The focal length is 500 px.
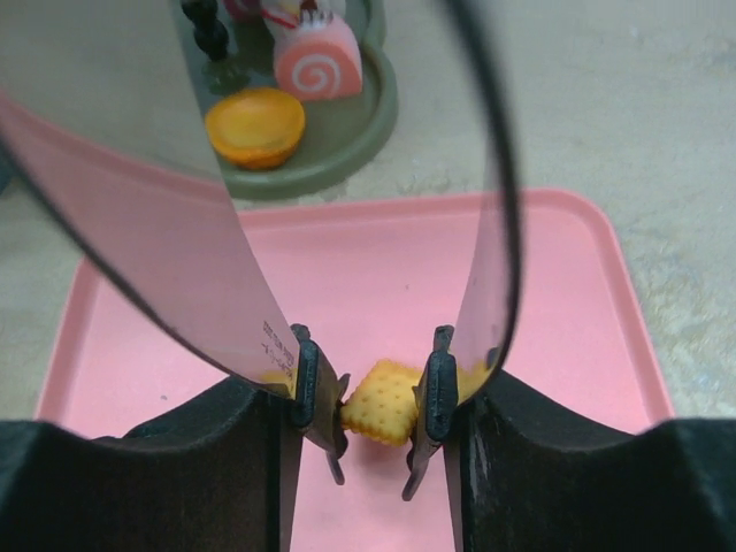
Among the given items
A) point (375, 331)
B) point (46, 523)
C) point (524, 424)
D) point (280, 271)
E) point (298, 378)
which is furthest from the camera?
point (280, 271)

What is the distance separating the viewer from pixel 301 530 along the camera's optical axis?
22.2 cm

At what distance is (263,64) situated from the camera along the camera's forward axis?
364mm

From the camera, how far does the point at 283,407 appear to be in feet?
0.33

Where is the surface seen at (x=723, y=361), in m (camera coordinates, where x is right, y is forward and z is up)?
(0.179, 0.245, -0.043)

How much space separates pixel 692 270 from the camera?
0.27 m

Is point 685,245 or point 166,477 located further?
point 685,245

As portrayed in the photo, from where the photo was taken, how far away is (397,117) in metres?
0.34

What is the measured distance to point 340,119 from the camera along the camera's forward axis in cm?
33.6

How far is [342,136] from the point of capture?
0.33m

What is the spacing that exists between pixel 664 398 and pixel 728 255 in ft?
0.34

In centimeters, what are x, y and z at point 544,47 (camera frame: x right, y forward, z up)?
(13.1, 36.9, 17.0)

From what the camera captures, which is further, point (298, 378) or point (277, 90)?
point (277, 90)

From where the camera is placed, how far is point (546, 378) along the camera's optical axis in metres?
0.25

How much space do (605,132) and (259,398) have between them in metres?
0.31

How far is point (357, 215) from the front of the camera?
0.993ft

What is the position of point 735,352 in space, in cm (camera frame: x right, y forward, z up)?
(18.6, 24.7, -3.9)

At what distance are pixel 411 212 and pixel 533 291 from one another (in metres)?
0.09

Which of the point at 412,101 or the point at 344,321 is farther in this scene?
the point at 412,101

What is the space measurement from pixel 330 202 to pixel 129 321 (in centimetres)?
13.6

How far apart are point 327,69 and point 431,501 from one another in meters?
0.27

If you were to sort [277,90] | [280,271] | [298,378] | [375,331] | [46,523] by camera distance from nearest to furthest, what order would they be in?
[46,523] → [298,378] → [375,331] → [280,271] → [277,90]

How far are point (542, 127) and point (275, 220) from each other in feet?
0.61
